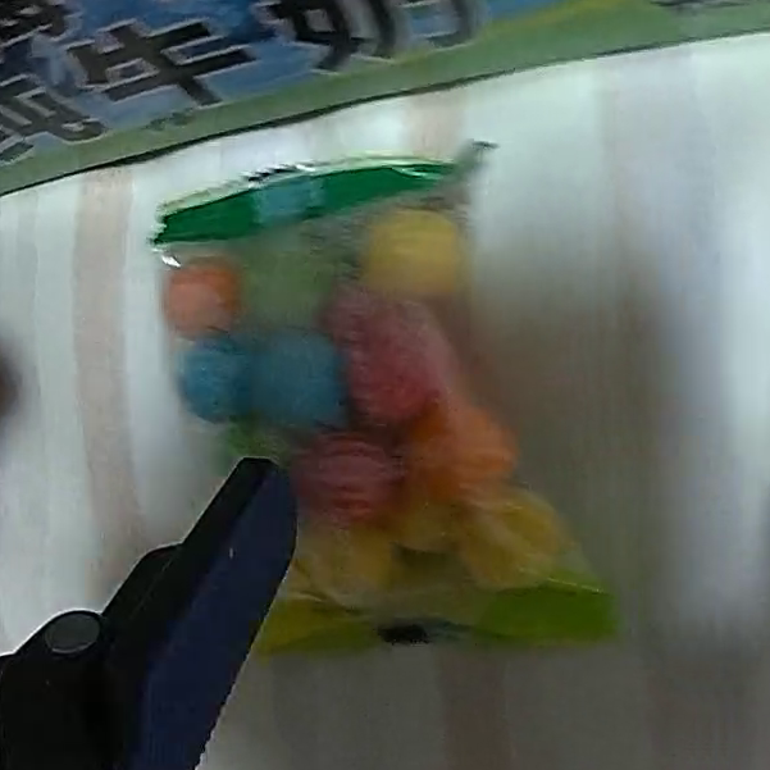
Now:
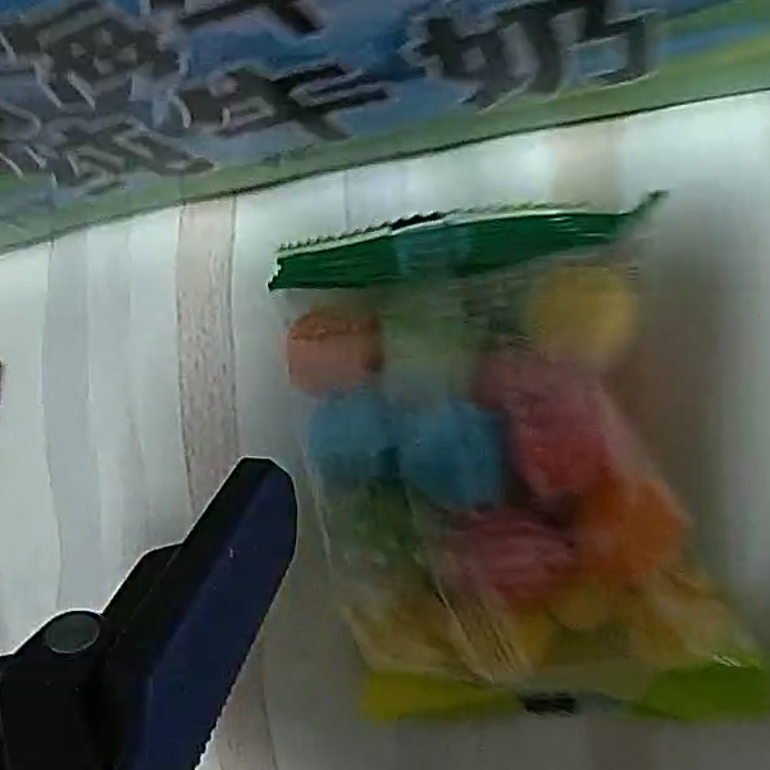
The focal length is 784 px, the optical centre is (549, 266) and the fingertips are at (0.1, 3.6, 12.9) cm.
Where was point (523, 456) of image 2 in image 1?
[356, 379]
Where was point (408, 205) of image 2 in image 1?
[273, 165]
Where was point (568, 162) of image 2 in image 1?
[416, 125]
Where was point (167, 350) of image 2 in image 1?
[72, 306]
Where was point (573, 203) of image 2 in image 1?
[412, 155]
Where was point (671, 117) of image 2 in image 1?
[509, 82]
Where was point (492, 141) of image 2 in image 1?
[349, 108]
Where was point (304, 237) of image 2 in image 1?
[182, 195]
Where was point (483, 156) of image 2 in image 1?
[342, 123]
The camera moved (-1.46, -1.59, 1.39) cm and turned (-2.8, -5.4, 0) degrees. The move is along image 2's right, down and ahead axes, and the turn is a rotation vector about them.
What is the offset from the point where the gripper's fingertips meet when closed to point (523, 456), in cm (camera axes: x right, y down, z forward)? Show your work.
In image 1: (356, 379)
Lens distortion: small
Without the rotation = (356, 379) rotated by (2.8, 5.4, 0) degrees = (434, 338)
Disparity in y = 338 - 456 = -118 px
Pixels from centre = 338 - 266 = 72 px
Depth = (focal length × move down - pixels from centre × move ahead) / disparity = (784 × (-1.59) - 72 × 1.39) / (-118) = (-1246.56 - 100.08) / (-118) = -1346.64 / (-118) = 11.4 cm
Right of the camera = (x - centre x) × depth / focal length = (523 - 549) × 11.4 / 784 = -0.4 cm
Down from the camera = (y - centre y) × depth / focal length = (456 - 266) × 11.4 / 784 = 2.8 cm
Offset = (right, down, depth) - fingertips = (-0.4, 2.8, 11.4) - (0.1, 3.6, 12.9) = (-0.5, -0.8, -1.5) cm
Between the fingers? maybe
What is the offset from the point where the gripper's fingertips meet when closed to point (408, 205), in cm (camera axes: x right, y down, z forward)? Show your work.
In image 1: (273, 165)
Lens distortion: small
Without the rotation = (273, 165) rotated by (2.8, 5.4, 0) degrees = (352, 129)
Disparity in y = 129 - 205 = -76 px
Pixels from centre = 129 - 266 = -137 px
Depth = (focal length × move down - pixels from centre × move ahead) / disparity = (784 × (-1.59) - (-137) × 1.39) / (-76) = (-1246.56 - (-190.43)) / (-76) = -1056.13 / (-76) = 13.9 cm
Right of the camera = (x - centre x) × depth / focal length = (408 - 549) × 13.9 / 784 = -2.5 cm
Down from the camera = (y - centre y) × depth / focal length = (205 - 266) × 13.9 / 784 = -1.1 cm
Offset = (right, down, depth) - fingertips = (-2.5, -1.1, 13.9) - (0.1, 3.6, 12.9) = (-2.6, -4.7, 1.0) cm
Between the fingers? no
